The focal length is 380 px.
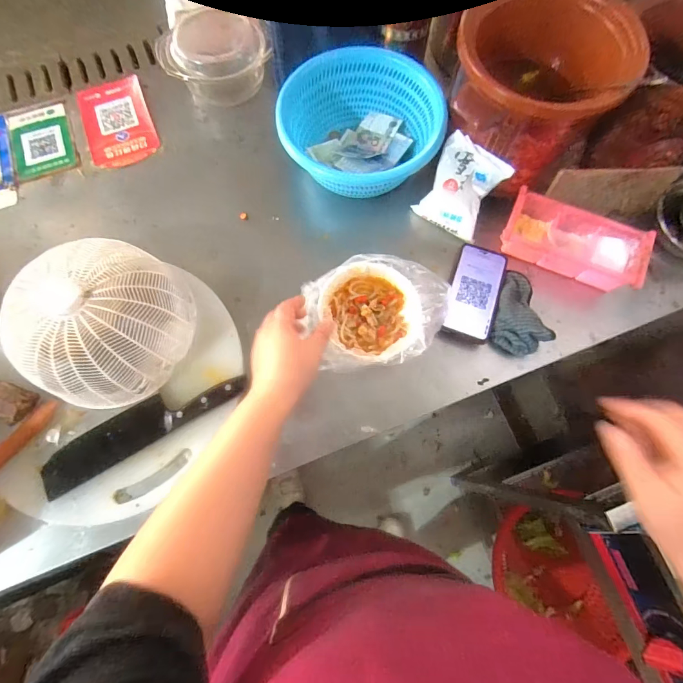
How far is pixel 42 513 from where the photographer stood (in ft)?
1.652

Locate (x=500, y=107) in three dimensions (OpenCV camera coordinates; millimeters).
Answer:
(212, -311, 504)

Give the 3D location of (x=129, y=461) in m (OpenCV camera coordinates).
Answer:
(-0.292, 0.164, 0.521)

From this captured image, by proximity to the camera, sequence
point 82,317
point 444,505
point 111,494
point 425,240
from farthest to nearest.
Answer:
point 444,505, point 425,240, point 111,494, point 82,317

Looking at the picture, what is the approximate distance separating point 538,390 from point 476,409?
0.899 feet

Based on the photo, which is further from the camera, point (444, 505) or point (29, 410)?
point (444, 505)

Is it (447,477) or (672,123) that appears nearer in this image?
(672,123)

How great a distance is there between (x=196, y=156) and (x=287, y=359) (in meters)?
0.513

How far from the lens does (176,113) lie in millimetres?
705

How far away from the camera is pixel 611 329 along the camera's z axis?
60.6 cm

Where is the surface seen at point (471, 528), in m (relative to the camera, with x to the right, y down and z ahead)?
(0.418, 0.601, 1.222)

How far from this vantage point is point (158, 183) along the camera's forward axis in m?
0.675

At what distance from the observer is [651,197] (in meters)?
0.607

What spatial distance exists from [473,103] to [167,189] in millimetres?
518

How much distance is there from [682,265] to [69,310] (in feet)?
2.877

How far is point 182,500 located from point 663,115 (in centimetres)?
78.4

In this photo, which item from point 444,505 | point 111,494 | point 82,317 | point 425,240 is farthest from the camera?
point 444,505

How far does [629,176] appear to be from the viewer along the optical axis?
587 millimetres

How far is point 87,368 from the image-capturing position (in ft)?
1.536

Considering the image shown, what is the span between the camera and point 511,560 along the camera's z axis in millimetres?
888

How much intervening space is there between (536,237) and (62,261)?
682 mm

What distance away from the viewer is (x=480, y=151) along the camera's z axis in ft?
1.826

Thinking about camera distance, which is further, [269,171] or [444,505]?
[444,505]
